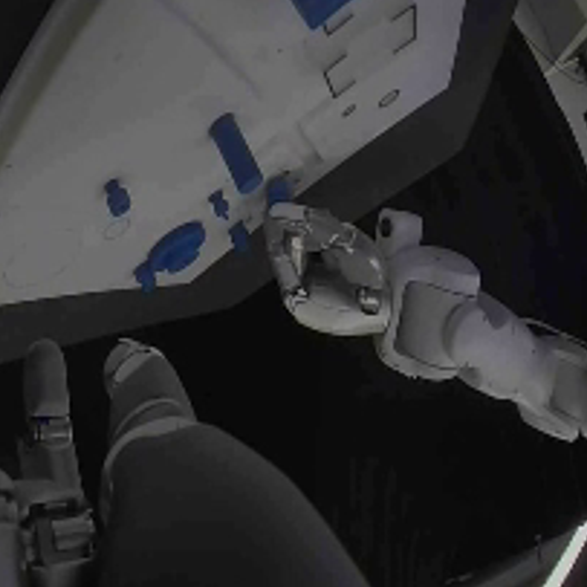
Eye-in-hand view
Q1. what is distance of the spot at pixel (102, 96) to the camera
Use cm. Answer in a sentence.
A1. The camera is 15.4 cm from the spot at pixel (102, 96).

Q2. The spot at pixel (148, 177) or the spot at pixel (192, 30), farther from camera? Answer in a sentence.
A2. The more distant is the spot at pixel (148, 177).

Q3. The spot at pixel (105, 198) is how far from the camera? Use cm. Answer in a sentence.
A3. Its depth is about 21.3 cm.

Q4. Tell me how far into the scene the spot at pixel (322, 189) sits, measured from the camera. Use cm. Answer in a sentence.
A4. The camera is 52.9 cm from the spot at pixel (322, 189).

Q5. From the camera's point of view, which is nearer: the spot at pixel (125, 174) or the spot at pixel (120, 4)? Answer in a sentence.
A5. The spot at pixel (120, 4) is closer to the camera.

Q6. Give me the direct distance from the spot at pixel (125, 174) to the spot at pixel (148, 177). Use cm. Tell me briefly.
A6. Roughly 2.1 cm.

